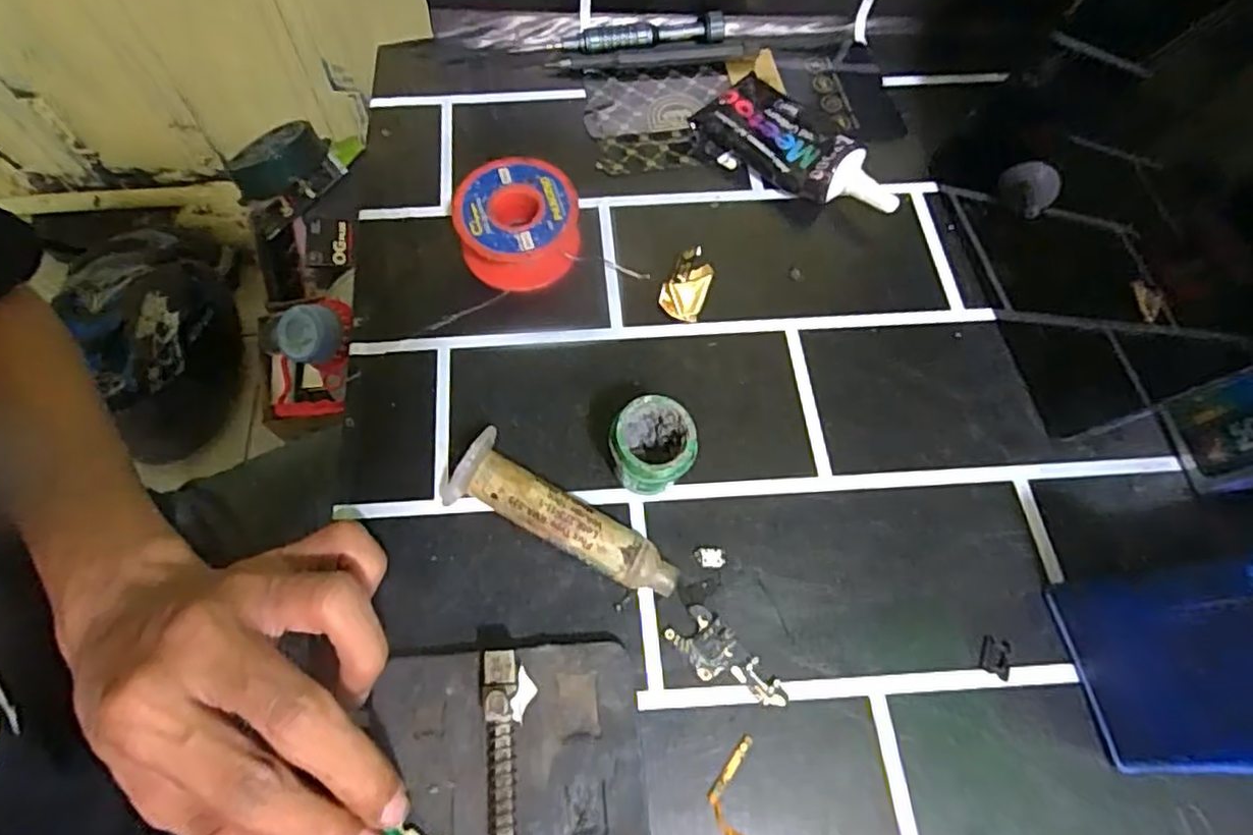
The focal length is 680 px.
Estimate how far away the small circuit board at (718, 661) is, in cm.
23.8
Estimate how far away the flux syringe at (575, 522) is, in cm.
25.0
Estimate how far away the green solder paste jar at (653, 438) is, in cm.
25.5
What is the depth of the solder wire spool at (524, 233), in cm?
30.4
